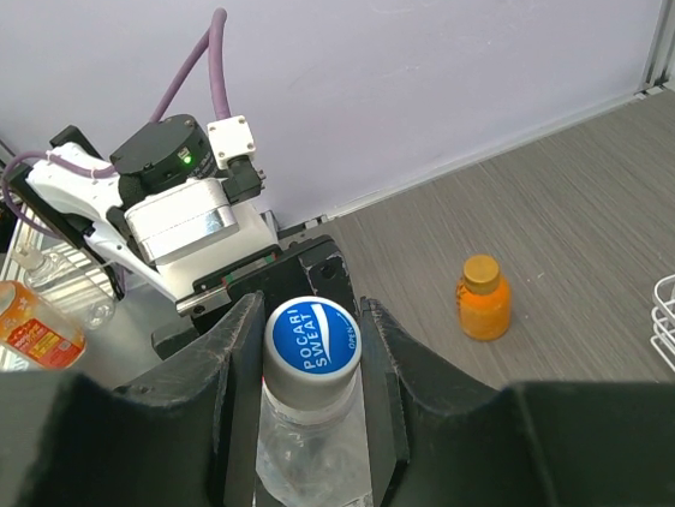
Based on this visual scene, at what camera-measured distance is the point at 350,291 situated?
23.9cm

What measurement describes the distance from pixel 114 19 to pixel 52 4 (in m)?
0.07

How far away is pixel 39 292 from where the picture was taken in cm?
71.0

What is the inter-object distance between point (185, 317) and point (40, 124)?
1.872 ft

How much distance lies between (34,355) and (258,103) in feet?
1.65

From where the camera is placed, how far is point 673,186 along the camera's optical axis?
66.4cm

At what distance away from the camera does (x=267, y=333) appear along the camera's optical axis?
0.13 m

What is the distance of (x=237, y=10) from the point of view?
0.59m

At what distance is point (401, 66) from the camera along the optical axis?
70.9 cm

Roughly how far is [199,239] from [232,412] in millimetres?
116

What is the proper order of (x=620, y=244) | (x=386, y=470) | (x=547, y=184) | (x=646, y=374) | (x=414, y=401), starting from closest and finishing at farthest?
(x=414, y=401) → (x=386, y=470) → (x=646, y=374) → (x=620, y=244) → (x=547, y=184)

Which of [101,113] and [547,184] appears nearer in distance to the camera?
[101,113]

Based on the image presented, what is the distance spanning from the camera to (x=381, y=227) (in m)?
0.76

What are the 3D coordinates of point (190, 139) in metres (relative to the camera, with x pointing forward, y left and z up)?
(0.267, 0.085, 0.065)

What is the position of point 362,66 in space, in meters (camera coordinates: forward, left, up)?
(0.693, -0.036, 0.276)

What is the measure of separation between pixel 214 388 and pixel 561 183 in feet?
2.44

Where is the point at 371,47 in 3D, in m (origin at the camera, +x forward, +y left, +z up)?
(0.675, -0.049, 0.297)

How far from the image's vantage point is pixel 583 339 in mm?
564

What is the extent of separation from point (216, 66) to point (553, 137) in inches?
27.47

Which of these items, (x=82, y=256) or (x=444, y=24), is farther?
(x=82, y=256)

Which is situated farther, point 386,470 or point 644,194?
point 644,194

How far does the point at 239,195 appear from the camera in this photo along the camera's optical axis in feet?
0.67

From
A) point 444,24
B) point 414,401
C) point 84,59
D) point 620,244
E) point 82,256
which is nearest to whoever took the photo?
point 414,401
